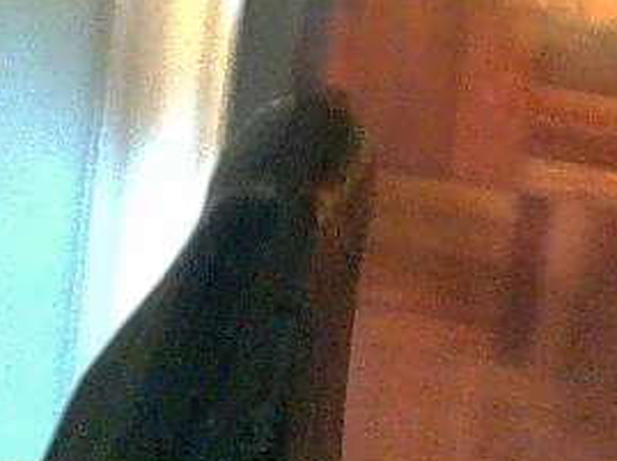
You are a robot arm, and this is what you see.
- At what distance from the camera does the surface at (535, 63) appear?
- 0.614 metres
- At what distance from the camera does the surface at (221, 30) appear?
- 0.549 metres
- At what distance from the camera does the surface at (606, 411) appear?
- 0.638 metres
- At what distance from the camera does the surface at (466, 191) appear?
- 0.640 metres
